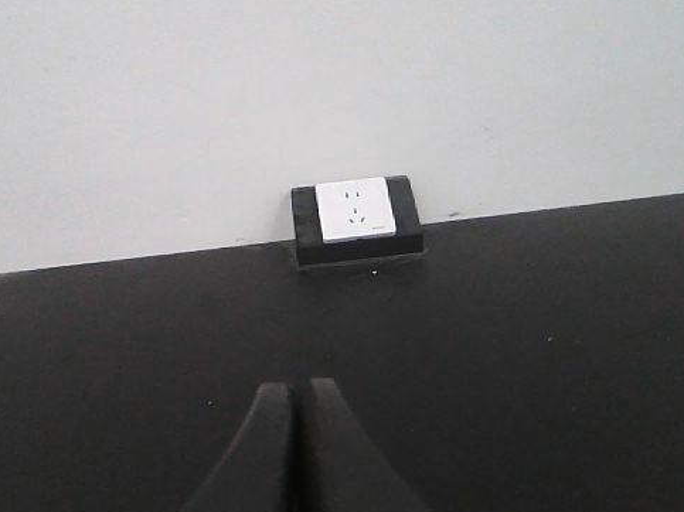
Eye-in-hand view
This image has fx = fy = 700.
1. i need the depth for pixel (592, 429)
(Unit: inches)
19.3 inches
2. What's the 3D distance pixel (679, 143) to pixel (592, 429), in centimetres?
52.0 centimetres
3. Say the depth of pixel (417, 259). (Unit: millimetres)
781 millimetres
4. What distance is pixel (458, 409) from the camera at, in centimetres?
52.2 centimetres
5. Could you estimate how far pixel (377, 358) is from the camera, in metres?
0.598 metres
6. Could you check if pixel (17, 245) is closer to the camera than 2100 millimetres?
yep
